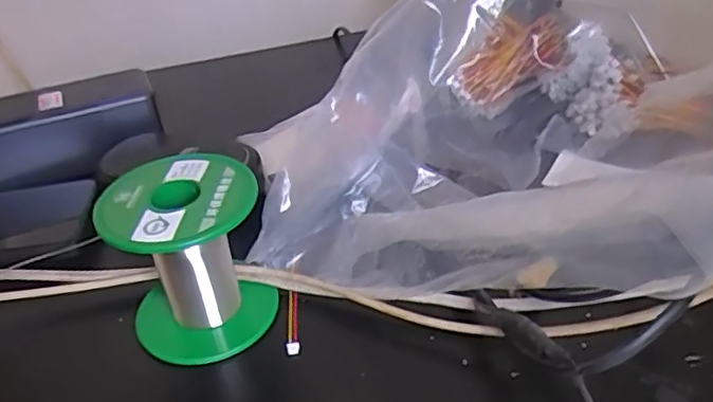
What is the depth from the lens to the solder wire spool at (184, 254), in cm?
29.0
